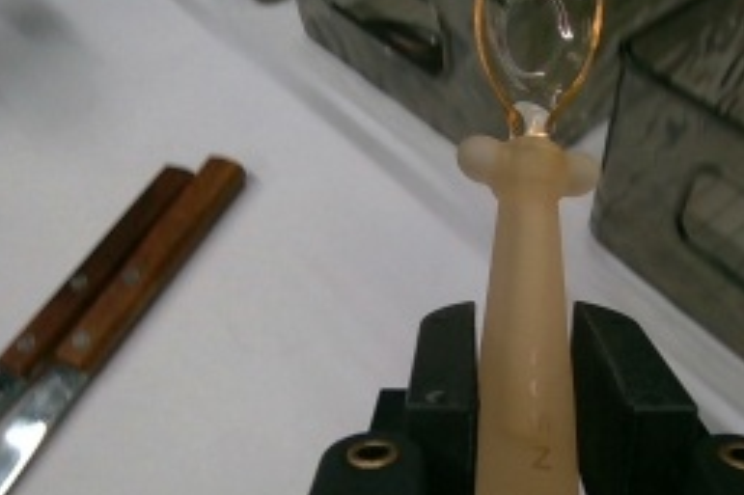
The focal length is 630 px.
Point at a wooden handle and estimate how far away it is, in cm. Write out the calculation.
Location: (27, 351)
Edges: (12, 371), (181, 168)
Span in pixels = √((181 − 12)² + (371 − 168)²) = 264 px
Physical span ≈ 9.4 cm
Distance from the camera = focal length × physical span ÷ span in pixels = 630 × 9.4 ÷ 264 = 22.4 cm
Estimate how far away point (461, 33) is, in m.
0.205
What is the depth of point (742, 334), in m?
0.194
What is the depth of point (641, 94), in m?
0.166
